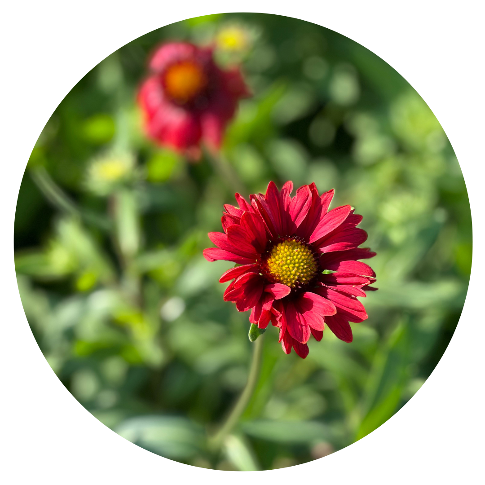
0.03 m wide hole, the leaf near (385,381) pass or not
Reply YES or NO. YES
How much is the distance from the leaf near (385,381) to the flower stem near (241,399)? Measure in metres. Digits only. 0.068
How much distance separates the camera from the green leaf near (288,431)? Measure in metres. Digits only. 0.323
